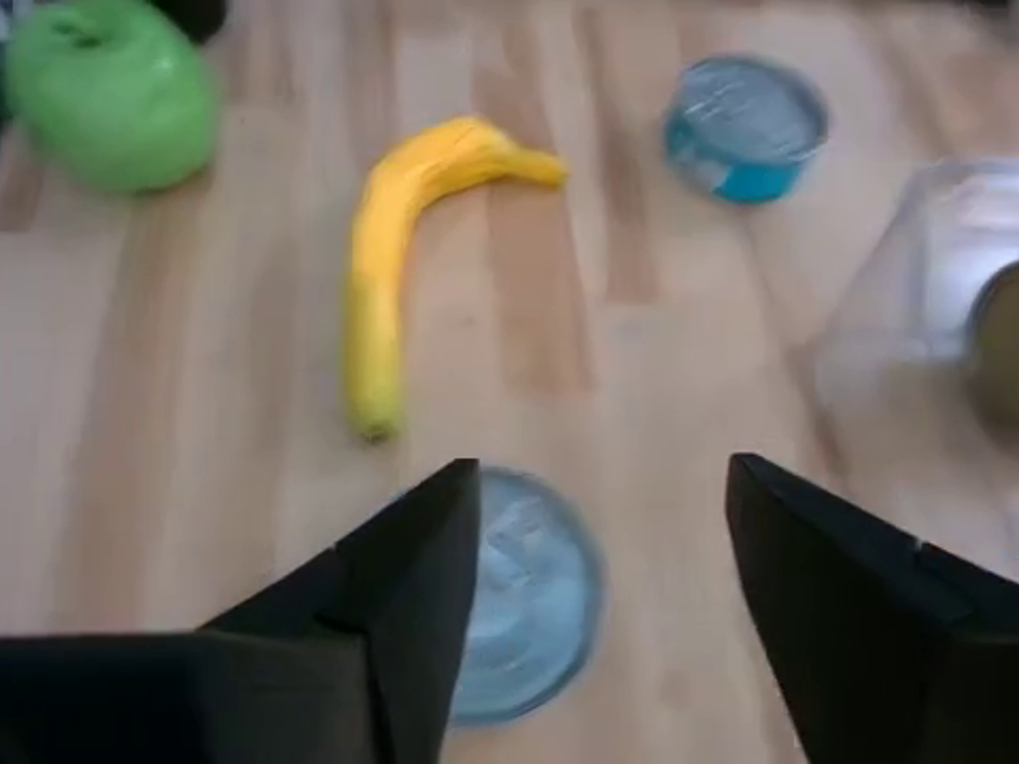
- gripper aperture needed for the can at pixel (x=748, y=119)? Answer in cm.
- About 7.9 cm, judging by the image.
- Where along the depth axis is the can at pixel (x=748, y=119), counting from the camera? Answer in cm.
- Around 37.3 cm.
